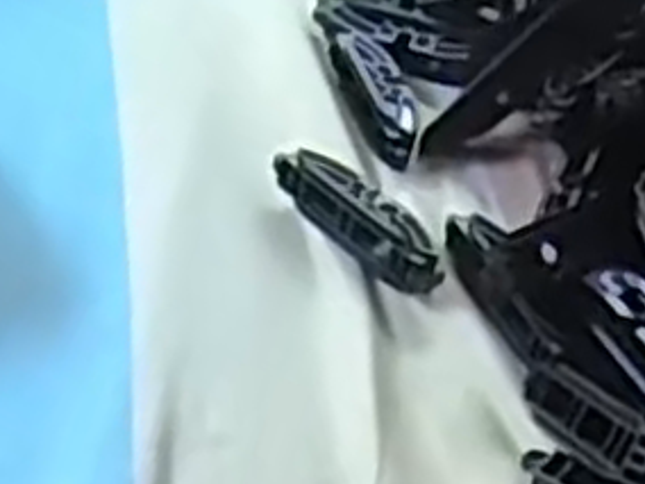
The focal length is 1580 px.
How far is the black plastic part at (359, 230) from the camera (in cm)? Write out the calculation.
Endpoints: (281, 150), (431, 292)
Physical size ≈ 7.1 cm
Size in pixels = √((431 - 281)² + (292 - 150)²) = 207 px
Depth = focal length · physical size / size in pixels = 1580 · 7.1 / 207 = 54.2 cm
